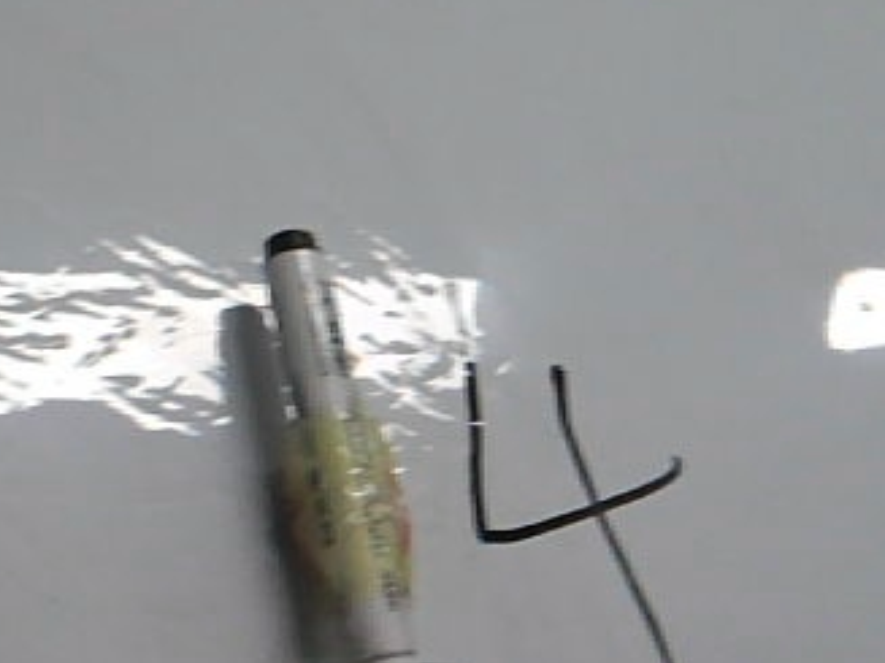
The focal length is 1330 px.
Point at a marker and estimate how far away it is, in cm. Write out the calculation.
Location: (350, 515)
Edges: (290, 499), (392, 474)
Span in the image = sqrt((392 - 290)^2 + (499 - 474)^2) = 105 px
Real span: about 2.4 cm
Distance = focal length * real span / span in the image = 1330 * 2.4 / 105 = 30.4 cm
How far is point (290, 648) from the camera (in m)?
0.295
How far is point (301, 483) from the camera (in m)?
0.307
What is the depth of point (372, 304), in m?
0.339
